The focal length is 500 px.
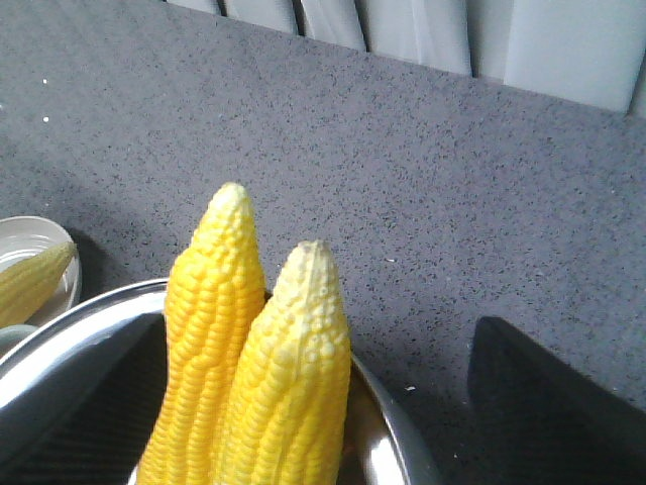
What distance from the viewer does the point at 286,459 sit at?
176mm

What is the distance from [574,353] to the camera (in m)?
0.31

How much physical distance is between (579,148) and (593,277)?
11.3 cm

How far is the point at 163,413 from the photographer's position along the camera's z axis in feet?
0.70

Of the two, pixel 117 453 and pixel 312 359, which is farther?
pixel 312 359

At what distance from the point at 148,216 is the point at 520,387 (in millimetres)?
438

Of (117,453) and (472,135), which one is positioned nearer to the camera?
(117,453)

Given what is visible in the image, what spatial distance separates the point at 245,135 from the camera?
515mm

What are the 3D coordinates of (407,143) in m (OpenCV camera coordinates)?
(0.075, -0.076, 0.450)

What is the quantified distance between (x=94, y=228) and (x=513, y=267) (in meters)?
0.38

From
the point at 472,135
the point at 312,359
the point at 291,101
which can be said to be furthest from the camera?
the point at 291,101

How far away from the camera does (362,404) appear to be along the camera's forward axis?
7.87 inches

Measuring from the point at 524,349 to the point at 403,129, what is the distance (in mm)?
380

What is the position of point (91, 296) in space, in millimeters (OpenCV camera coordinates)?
(-202, 59, 440)

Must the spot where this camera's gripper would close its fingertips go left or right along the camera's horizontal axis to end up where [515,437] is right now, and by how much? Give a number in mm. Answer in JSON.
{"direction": "right", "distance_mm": 38}

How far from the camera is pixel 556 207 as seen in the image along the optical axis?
1.217ft

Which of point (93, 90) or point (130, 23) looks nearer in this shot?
point (93, 90)

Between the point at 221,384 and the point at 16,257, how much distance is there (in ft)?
1.22

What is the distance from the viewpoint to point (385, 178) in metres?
0.43

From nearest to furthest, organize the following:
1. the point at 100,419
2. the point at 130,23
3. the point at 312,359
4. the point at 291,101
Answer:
the point at 100,419, the point at 312,359, the point at 291,101, the point at 130,23

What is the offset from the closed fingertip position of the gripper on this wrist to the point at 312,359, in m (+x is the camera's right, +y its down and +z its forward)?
(-0.004, 0.015, 0.051)

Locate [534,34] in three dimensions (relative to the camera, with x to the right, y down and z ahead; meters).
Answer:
(0.160, -0.148, 0.385)

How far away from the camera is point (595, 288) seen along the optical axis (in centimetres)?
33.2

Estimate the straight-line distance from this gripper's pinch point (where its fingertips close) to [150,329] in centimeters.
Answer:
4.0

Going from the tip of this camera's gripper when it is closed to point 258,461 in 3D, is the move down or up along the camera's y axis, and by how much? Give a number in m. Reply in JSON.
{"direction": "down", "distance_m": 0.053}

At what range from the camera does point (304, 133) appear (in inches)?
19.46

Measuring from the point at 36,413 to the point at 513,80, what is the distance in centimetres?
45.0
